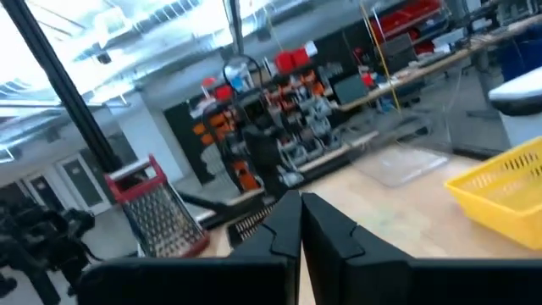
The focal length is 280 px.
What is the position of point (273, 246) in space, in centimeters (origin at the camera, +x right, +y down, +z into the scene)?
(0.0, 2.1, 6.2)

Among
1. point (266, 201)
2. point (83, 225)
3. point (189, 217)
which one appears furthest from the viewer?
point (83, 225)

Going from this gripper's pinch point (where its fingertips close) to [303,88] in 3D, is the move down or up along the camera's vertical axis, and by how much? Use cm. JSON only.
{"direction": "up", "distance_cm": 59.1}

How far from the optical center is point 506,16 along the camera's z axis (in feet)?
14.841

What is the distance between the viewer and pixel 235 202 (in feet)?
2.763

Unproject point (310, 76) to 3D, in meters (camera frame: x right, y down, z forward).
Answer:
(0.332, -0.677, 2.389)

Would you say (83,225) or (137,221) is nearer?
(137,221)

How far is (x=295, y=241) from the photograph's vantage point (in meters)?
0.065

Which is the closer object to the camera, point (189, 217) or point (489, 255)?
point (489, 255)

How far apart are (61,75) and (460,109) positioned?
3830 millimetres

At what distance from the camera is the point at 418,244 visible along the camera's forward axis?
36.8 cm

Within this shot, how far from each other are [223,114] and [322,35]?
2.921m

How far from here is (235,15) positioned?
418.5 centimetres

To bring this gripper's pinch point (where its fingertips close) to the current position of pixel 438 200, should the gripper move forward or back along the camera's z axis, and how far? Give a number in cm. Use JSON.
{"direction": "forward", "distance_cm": 33.0}

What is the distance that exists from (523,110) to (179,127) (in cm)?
422.3

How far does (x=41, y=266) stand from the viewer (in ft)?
2.301

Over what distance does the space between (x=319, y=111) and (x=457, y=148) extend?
1.900 metres

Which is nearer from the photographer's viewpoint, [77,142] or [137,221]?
[137,221]

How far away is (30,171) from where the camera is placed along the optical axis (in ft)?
14.023

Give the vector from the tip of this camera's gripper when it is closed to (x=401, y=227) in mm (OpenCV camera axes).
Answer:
(188, 94, 308)

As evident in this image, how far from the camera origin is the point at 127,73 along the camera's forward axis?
445.8cm

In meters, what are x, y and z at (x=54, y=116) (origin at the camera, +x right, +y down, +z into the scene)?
(-3.384, -0.585, 4.201)

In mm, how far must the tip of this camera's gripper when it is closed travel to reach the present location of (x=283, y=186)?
654

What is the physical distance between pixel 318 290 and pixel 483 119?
3455 millimetres

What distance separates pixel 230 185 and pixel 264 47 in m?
2.734

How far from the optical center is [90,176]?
4.395 meters

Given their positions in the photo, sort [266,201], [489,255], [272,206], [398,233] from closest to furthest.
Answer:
[489,255]
[398,233]
[272,206]
[266,201]
